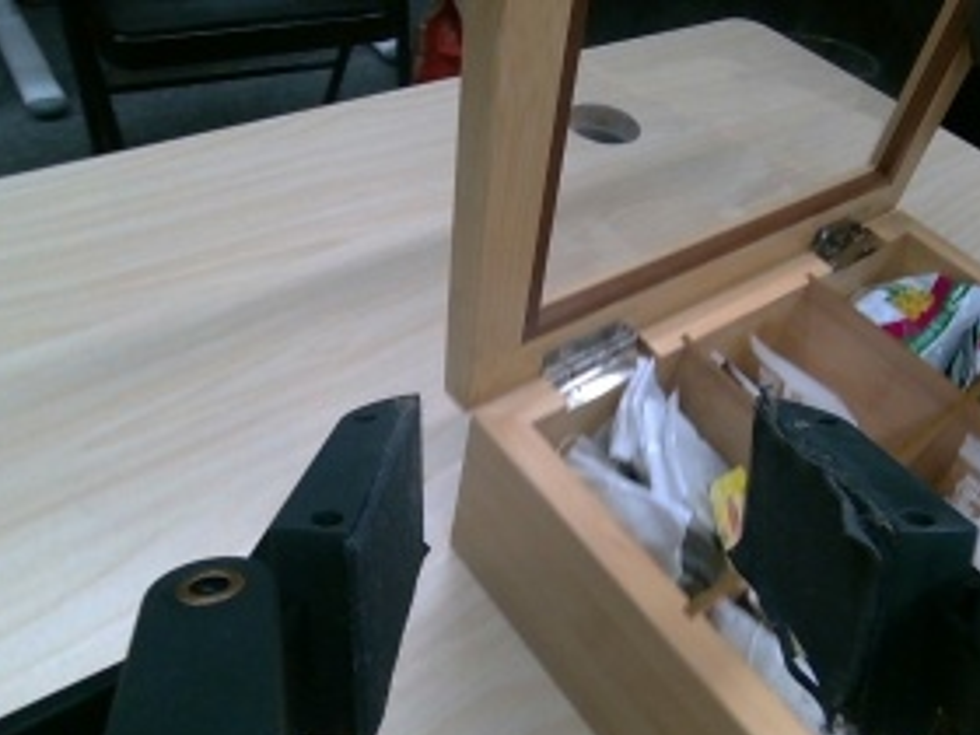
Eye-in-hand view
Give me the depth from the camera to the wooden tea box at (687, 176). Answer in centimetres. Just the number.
25.1
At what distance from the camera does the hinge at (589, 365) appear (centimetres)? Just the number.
23.6
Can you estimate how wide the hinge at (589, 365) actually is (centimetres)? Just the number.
1.7
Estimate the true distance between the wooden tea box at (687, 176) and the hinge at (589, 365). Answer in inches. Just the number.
2.9
